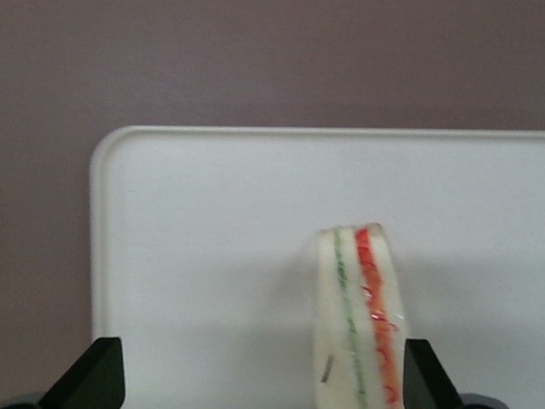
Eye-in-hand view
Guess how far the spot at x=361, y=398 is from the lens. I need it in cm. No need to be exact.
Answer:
Maybe 32 cm.
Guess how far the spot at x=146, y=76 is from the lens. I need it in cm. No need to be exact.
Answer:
Maybe 36 cm.
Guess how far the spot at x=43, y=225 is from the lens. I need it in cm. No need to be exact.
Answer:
Maybe 37 cm.
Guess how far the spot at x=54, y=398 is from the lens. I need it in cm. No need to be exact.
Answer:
Maybe 12 cm.
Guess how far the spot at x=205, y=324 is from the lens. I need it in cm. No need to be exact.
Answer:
Maybe 37 cm.
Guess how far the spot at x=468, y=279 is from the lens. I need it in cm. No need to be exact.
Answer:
Maybe 36 cm.
